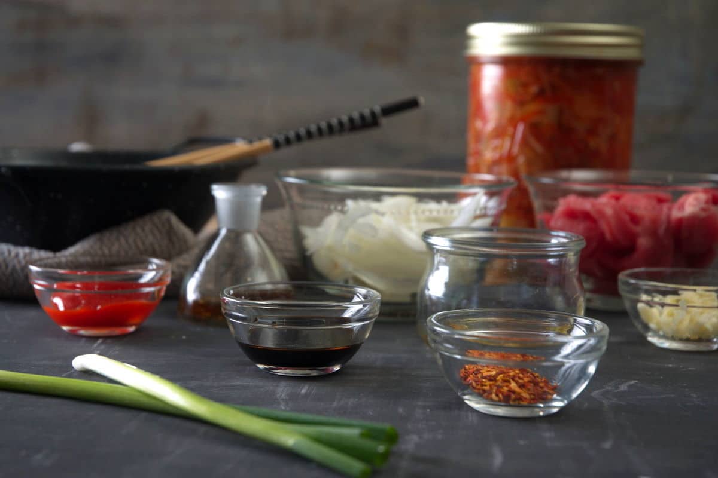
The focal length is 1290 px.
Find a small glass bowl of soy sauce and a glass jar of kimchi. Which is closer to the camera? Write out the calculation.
Small glass bowl of soy sauce: pixel (299, 323), depth ≈ 50.8 cm
Glass jar of kimchi: pixel (550, 100), depth ≈ 68.1 cm
Depths: 50.8 < 68.1
Answer: small glass bowl of soy sauce
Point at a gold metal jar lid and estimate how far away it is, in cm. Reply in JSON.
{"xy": [556, 40], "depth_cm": 67.2}
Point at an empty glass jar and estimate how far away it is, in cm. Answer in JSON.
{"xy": [499, 272], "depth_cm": 53.9}
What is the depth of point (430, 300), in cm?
54.9
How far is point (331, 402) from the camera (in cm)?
48.8
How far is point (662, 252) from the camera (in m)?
0.621
